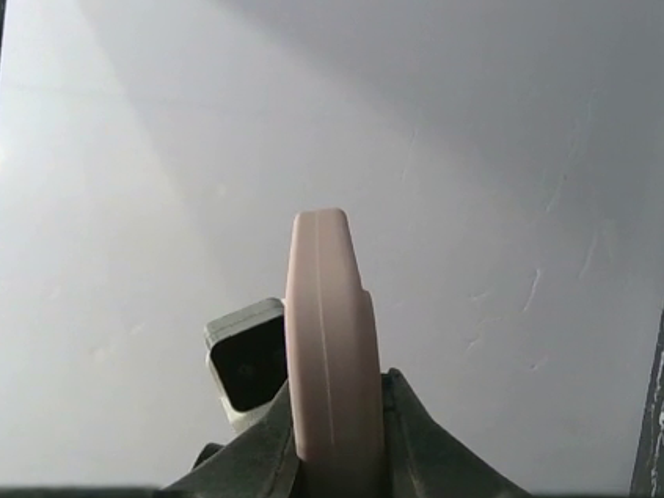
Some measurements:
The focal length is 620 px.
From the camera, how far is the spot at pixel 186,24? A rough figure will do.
around 877mm
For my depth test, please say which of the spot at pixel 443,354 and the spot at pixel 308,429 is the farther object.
the spot at pixel 443,354
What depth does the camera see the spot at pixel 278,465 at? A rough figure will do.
around 88mm
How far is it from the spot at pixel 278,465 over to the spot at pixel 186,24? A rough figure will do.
around 879mm
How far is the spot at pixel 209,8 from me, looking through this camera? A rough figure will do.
around 872mm
